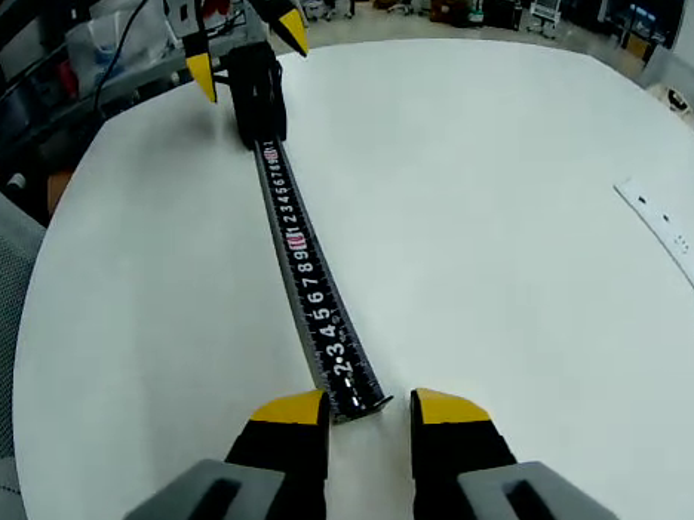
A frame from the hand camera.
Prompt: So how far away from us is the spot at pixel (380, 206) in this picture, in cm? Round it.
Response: 21 cm

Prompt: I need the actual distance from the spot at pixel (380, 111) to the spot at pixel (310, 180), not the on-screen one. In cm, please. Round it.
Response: 12 cm

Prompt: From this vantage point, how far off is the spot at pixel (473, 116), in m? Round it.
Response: 0.28 m

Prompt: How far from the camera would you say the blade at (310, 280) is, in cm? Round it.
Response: 17 cm

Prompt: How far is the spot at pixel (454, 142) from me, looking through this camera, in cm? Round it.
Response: 25 cm

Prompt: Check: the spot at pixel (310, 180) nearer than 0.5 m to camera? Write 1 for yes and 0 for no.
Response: 1

